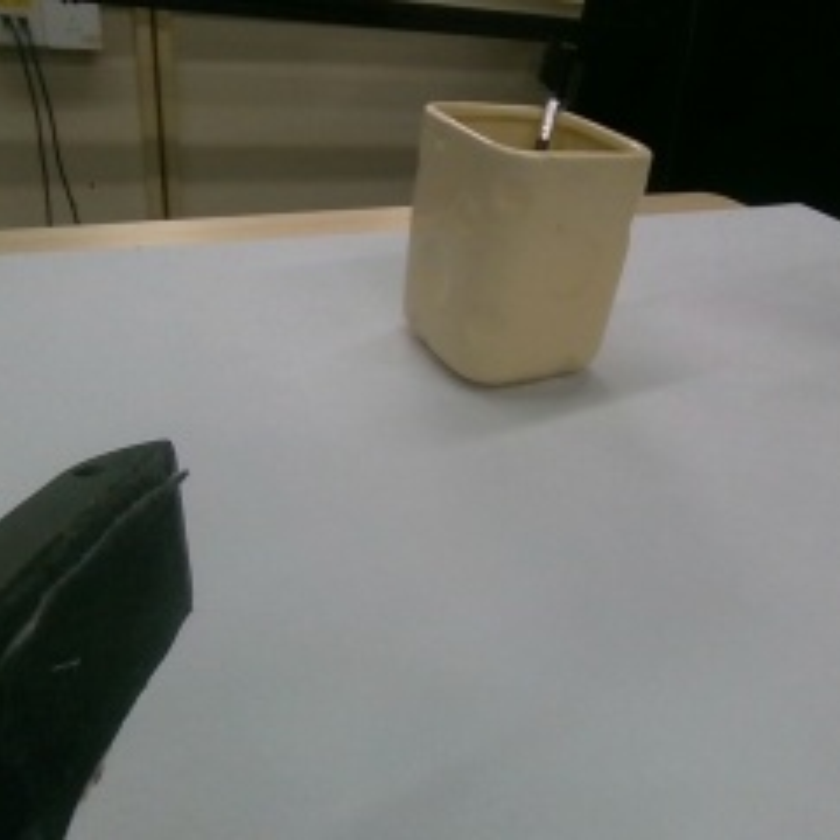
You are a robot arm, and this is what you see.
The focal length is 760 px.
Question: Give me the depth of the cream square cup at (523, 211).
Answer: 29.8 centimetres

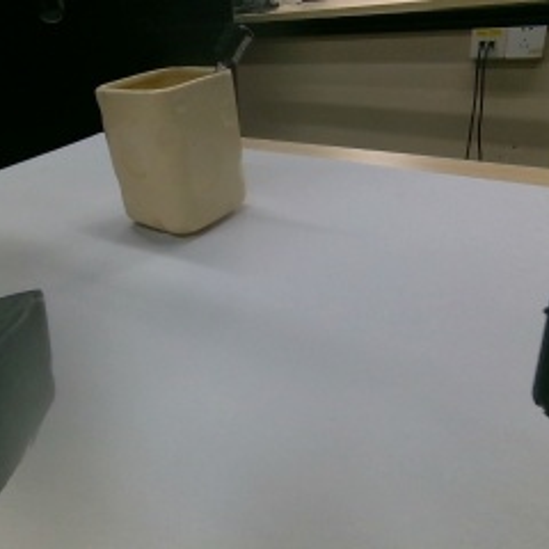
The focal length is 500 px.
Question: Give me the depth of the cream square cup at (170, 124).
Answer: 32.9 centimetres

